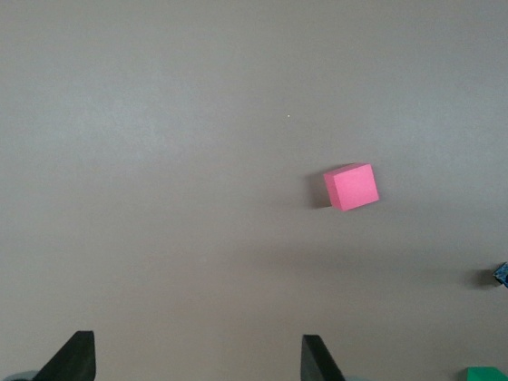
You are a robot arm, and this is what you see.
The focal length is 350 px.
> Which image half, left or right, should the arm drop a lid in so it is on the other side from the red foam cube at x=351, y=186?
left
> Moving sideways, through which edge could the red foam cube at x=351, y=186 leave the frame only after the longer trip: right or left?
left
